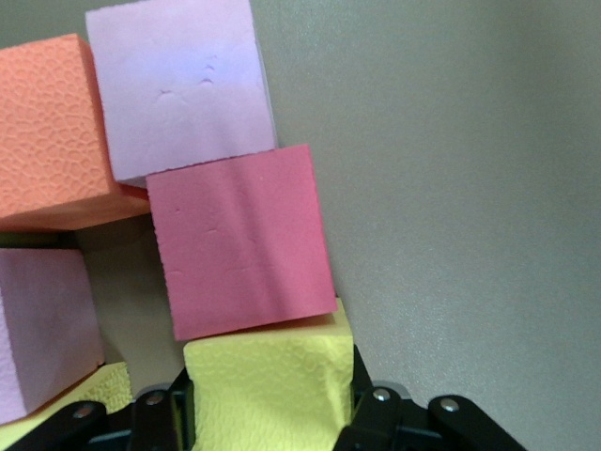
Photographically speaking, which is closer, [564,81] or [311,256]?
[311,256]

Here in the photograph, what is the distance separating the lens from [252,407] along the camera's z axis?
12.3cm

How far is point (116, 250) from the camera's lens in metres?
0.187

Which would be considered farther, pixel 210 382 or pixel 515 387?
pixel 515 387

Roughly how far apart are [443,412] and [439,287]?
93mm

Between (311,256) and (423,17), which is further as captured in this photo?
(423,17)

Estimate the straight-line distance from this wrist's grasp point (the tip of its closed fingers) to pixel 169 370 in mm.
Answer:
63

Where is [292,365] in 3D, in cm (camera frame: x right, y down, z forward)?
(-0.3, 4.6, 12.2)

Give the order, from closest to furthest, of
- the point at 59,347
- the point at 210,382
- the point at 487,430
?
the point at 487,430
the point at 210,382
the point at 59,347

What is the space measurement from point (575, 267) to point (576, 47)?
4.57 inches

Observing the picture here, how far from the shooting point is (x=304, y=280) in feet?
0.412

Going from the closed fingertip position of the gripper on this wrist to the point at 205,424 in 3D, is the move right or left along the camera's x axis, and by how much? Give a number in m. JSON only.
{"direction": "left", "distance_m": 0.023}

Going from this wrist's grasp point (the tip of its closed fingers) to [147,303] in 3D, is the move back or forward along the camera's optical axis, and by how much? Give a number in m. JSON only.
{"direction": "forward", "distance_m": 0.023}

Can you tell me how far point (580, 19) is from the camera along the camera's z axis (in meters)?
0.191

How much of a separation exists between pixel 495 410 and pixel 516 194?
0.113m

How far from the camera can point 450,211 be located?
0.188 metres

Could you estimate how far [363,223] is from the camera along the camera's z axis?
18.8 cm

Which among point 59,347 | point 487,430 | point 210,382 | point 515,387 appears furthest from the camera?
point 515,387

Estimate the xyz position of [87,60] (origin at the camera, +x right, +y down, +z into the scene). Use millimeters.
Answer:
(-76, -58, 126)

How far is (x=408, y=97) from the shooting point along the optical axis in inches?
7.46

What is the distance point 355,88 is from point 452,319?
13.0 centimetres

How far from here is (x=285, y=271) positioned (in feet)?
0.411

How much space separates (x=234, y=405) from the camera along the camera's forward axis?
0.123m

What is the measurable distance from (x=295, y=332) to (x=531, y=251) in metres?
0.139

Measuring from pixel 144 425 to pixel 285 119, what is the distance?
0.146 metres

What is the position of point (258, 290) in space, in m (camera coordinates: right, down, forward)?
(-0.015, 0.022, 0.125)

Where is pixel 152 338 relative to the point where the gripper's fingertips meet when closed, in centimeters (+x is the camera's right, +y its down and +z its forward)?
(-6.7, -0.2, 2.3)
